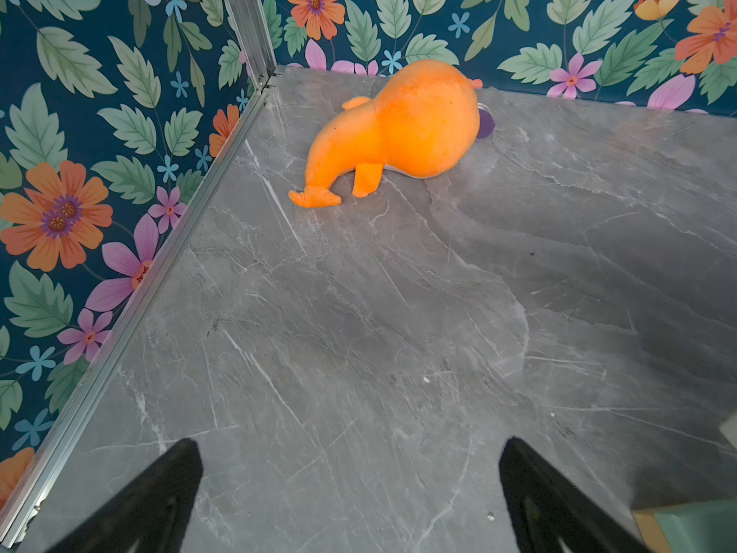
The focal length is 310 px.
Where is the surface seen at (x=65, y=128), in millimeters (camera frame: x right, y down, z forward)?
(-287, -131, 281)

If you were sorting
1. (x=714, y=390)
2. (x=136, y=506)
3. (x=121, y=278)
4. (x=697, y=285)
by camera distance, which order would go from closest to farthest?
(x=136, y=506) → (x=714, y=390) → (x=697, y=285) → (x=121, y=278)

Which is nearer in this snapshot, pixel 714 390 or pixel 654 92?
pixel 714 390

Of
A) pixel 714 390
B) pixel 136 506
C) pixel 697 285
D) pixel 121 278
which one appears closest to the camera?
pixel 136 506

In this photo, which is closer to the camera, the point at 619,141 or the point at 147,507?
the point at 147,507

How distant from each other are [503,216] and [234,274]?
1.015 ft

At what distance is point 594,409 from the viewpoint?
0.892ft

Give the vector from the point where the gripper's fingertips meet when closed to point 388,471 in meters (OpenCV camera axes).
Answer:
(0.020, 0.099, 0.161)

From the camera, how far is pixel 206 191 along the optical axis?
402 mm

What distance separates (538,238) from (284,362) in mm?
294

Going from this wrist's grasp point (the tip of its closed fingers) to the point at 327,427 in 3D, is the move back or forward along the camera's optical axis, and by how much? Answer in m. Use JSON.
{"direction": "forward", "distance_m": 0.176}

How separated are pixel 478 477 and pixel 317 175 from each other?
318mm

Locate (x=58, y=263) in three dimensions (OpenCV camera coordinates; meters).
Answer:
(-0.309, -0.012, 0.295)

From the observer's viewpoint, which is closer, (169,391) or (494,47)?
(169,391)

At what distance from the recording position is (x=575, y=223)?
0.35 m

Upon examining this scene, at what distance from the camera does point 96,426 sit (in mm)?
275

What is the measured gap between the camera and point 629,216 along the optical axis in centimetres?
35.5

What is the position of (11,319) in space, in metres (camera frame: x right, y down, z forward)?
(-0.326, 0.037, 0.268)

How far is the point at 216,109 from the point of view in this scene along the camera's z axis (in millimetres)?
454

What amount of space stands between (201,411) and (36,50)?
32.4 centimetres

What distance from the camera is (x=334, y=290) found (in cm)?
32.7

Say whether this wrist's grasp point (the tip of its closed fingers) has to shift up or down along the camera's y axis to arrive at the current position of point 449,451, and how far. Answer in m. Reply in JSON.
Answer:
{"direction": "down", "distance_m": 0.086}

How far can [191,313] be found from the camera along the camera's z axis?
12.65 inches

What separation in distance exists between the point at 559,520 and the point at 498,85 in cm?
51.5

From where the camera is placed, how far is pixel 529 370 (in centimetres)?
28.7

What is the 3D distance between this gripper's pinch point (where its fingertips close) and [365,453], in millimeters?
190

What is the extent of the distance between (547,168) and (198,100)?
0.47m
